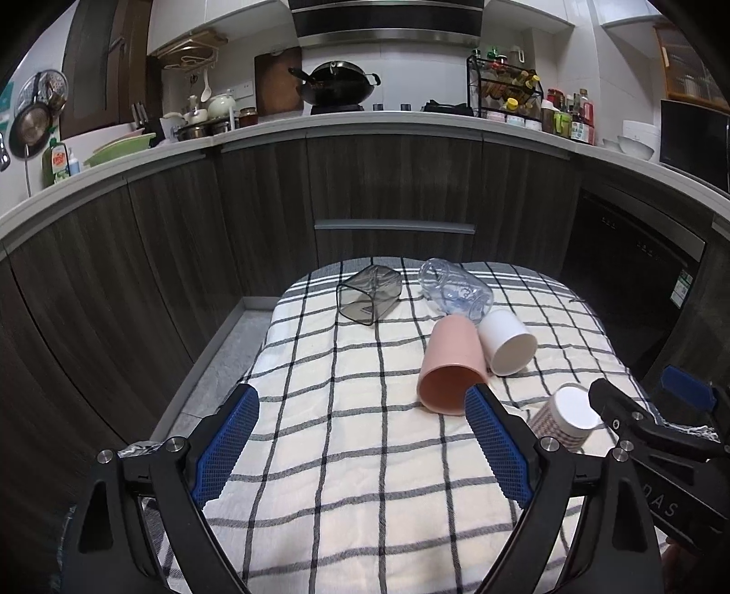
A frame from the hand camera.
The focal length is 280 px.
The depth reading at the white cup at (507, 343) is 29 cm.
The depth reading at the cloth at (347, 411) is 29 cm.
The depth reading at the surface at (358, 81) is 88 cm.
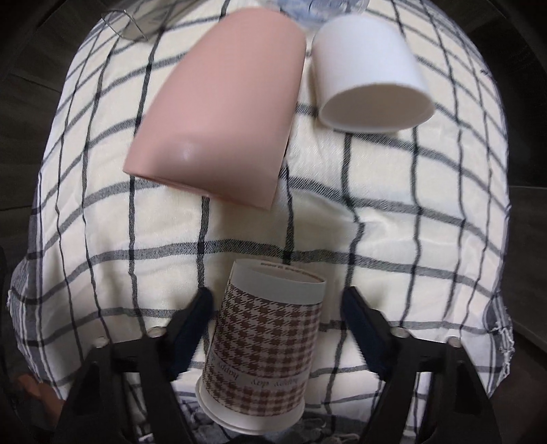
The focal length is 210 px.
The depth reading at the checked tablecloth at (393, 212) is 14 cm.
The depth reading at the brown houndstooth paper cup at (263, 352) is 9 cm.
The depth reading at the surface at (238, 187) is 7 cm.
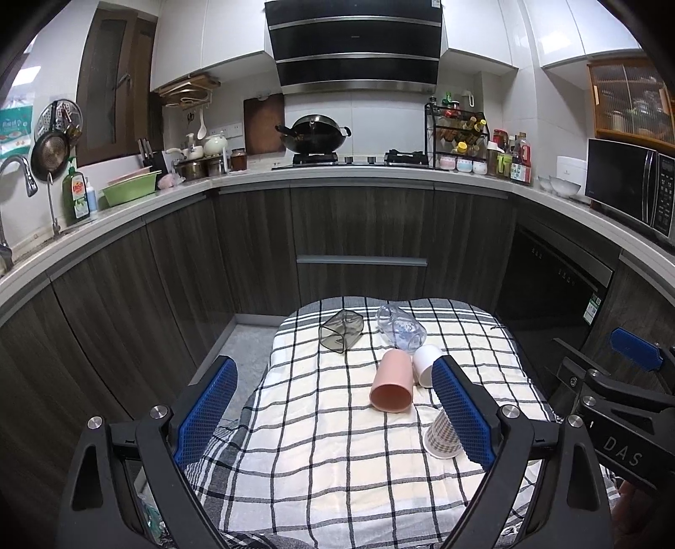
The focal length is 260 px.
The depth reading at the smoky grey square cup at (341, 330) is 59 cm.
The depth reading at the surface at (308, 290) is 126 cm.
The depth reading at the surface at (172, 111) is 126 cm.
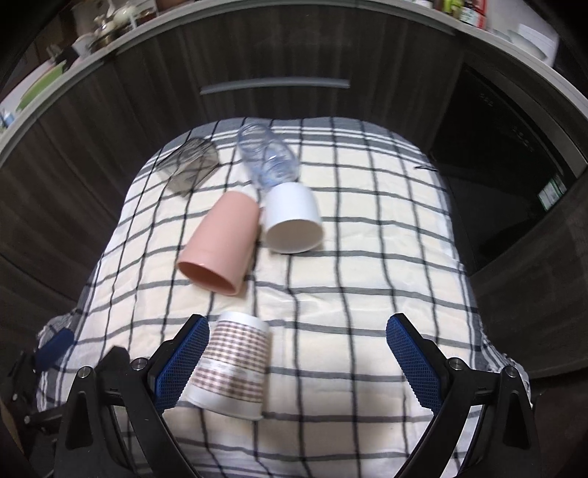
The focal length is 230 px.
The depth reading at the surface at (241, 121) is 43 cm.
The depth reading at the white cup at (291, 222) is 23 cm.
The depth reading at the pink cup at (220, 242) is 22 cm.
